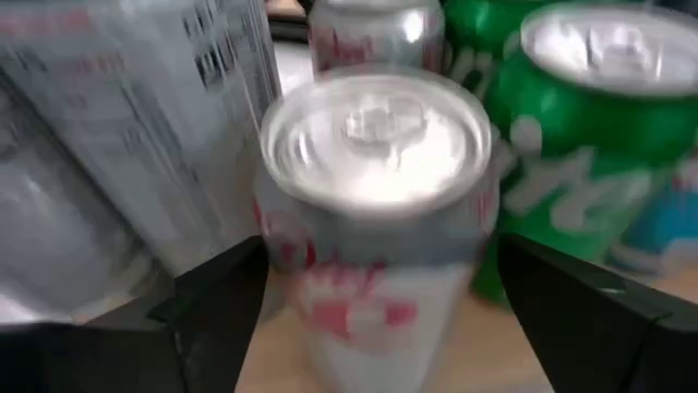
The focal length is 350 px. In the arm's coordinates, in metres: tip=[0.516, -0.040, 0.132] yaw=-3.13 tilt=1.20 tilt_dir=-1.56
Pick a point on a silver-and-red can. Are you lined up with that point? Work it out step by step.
Silver-and-red can: at (375, 207)
Going straight down, the gripper lands at: (382, 256)
Error right in the picture ~ -0.004 m
Error up in the picture ~ -0.016 m (measured in the arm's xy plane; from this camera angle, the point appears above the landing spot)
Picture right, in the arm's axes = (cos(yaw), sin(yaw)) = (cos(-3.13), sin(-3.13)) = (-1.000, -0.012)
Picture up, in the arm's axes = (-sin(yaw), cos(yaw)) = (0.012, -1.000)
Move = error right * picture right + error up * picture up = -0.004 * (-1.000, -0.012) + (-0.016) * (0.012, -1.000) = (0.004, 0.016) m
Target = tip + move = (0.516, -0.040) + (0.004, 0.016) = (0.520, -0.024) m
Distance to move = sqrt(0.004**2 + 0.016**2) = 0.016 m
Lined up (within 0.02 m)? 0.016 < 0.02, so yes
